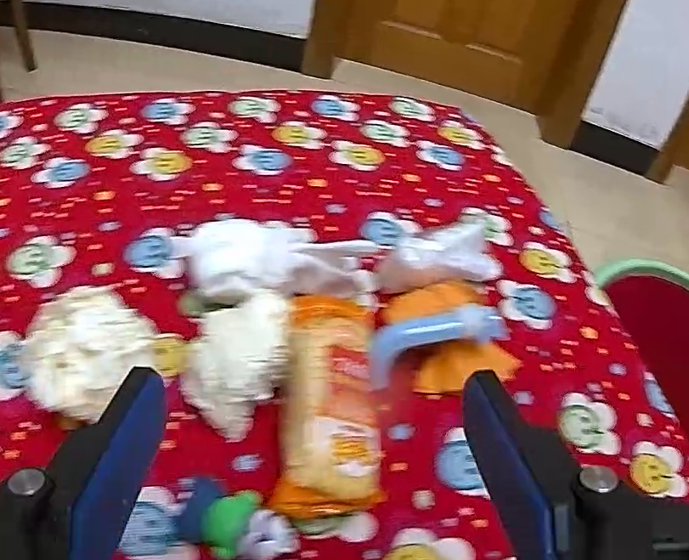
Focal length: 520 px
The orange snack wrapper at (333,417) and the crumpled paper wad at (83,348) sit about 102 mm from each other.
Looking through the camera, the orange snack wrapper at (333,417) is about 202 mm away.
The crumpled paper wad at (83,348) is at a depth of 186 mm.
The range from the camera to the orange scrap at (453,367) is 253 mm.
The surface at (237,477) has a depth from the camera of 206 mm.
Depth-wise, of the surface at (53,439) and the surface at (428,193), the nearer is the surface at (53,439).
The surface at (454,444) is at a depth of 237 mm.
The distance from the camera to the surface at (594,411) is 260 mm.
